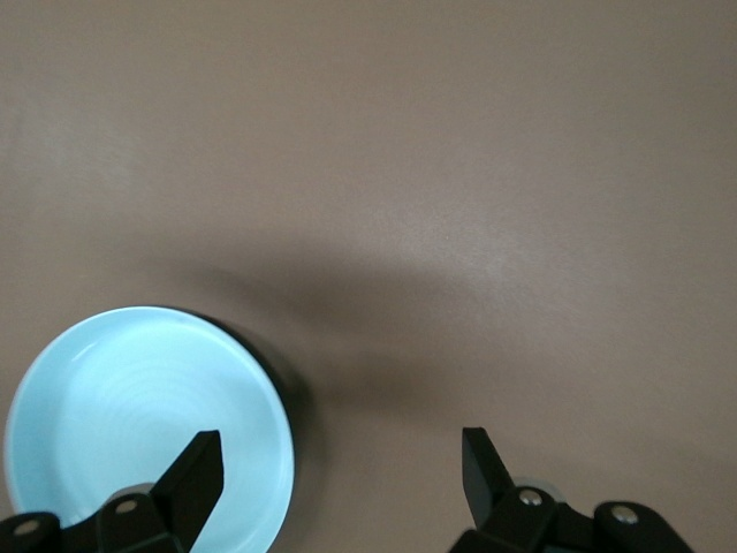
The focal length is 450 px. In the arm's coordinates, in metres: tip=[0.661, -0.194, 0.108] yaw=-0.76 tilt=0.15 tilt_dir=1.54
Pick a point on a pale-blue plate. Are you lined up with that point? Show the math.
Pale-blue plate: pixel (126, 425)
Going straight down, the gripper lands at: (370, 373)
Offset right in the picture: about -0.164 m
Offset up in the picture: about -0.035 m
Picture right, in the arm's axes = (cos(yaw), sin(yaw)) = (cos(-0.76), sin(-0.76)) = (0.725, -0.689)
Picture up, in the arm's axes = (-sin(yaw), cos(yaw)) = (0.689, 0.725)
Move = offset right * picture right + offset up * picture up = -0.164 * (0.725, -0.689) + (-0.035) * (0.689, 0.725) = (-0.143, 0.088) m
Target = tip + move = (0.661, -0.194) + (-0.143, 0.088) = (0.518, -0.106) m
Distance to move = sqrt((-0.143)^2 + 0.088^2) = 0.168 m
Lined up (within 0.02 m)? 0.168 >= 0.02, so no
